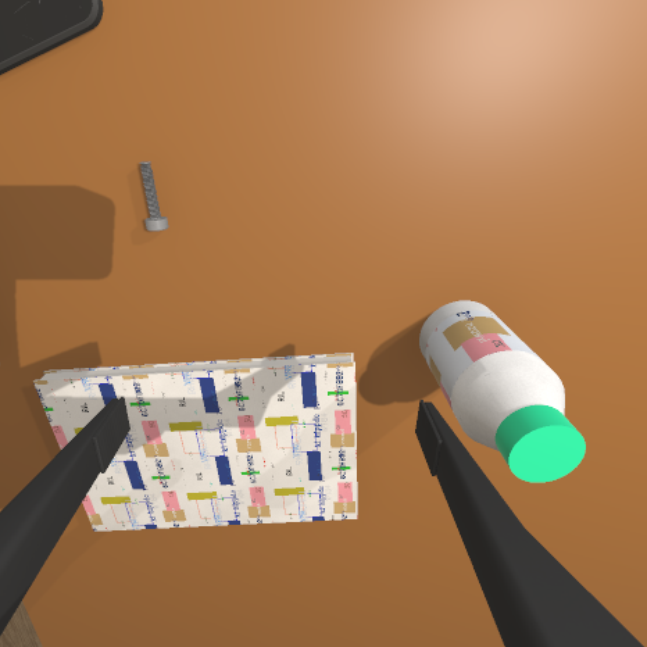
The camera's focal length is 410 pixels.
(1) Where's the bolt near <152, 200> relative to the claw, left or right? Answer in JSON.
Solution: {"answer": "left"}
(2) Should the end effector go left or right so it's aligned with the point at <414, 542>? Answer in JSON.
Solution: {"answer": "right"}
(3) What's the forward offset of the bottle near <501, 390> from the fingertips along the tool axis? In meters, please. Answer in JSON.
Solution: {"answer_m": 0.025}
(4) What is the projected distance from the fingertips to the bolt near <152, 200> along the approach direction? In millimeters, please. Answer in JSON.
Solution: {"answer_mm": 96}
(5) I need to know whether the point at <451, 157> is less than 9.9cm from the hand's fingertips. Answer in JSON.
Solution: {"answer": false}
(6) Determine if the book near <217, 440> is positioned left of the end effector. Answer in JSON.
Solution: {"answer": true}
